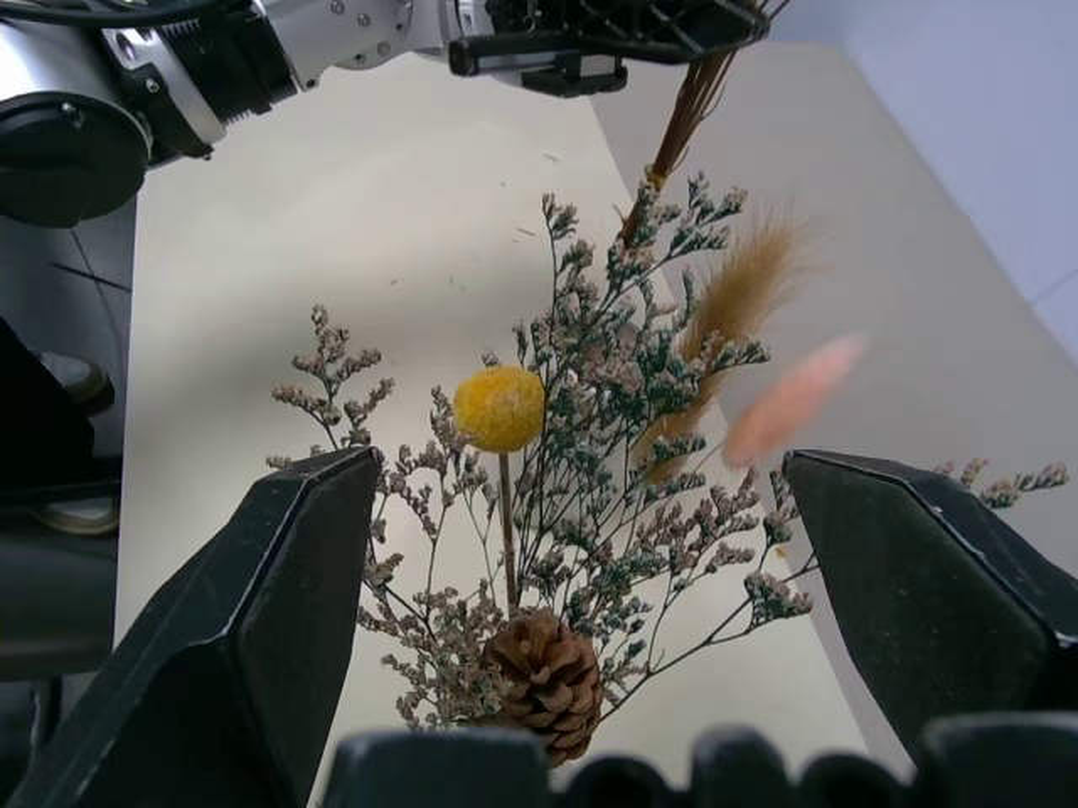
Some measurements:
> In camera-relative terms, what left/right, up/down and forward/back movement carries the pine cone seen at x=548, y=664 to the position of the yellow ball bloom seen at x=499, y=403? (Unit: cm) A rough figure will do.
1 centimeter left / 7 centimeters up / 2 centimeters back
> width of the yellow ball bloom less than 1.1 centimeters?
no
